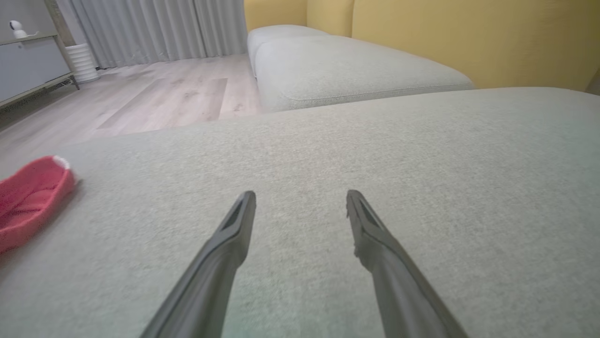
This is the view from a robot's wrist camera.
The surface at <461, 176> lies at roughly 190 millimetres from the camera.
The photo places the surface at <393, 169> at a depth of 200 millimetres.
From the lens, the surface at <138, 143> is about 293 millimetres away.
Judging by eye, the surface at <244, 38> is 3079 millimetres from the camera.
